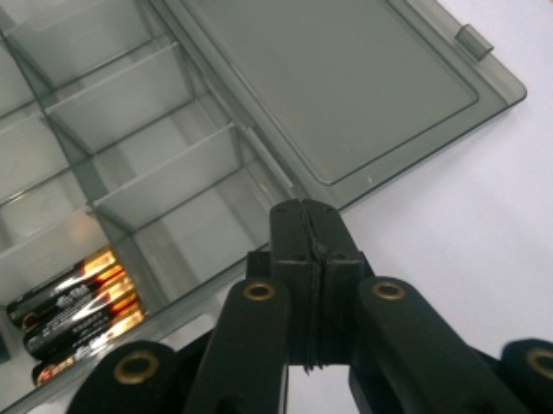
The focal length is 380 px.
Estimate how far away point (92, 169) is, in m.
0.185
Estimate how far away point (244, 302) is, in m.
0.068
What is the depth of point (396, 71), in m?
0.207
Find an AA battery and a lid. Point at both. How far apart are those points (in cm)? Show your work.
AA battery: pixel (78, 283), depth ≈ 16.0 cm
Lid: pixel (363, 80), depth ≈ 20.6 cm
Offset across the image ≈ 16.8 cm
Depth offset = 20.6 − 16.0 = 4.6 cm
Total distance = √(offset across the image² + depth offset²) = √(16.8² + 4.6²) = 17.4 cm
